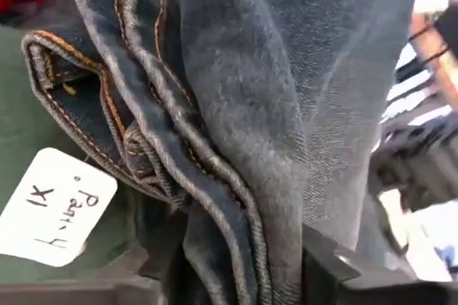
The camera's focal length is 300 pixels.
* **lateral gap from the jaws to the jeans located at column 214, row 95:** 0.6 centimeters to the left
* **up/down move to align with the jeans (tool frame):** 4.5 centimeters up
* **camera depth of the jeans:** 9.0 centimeters
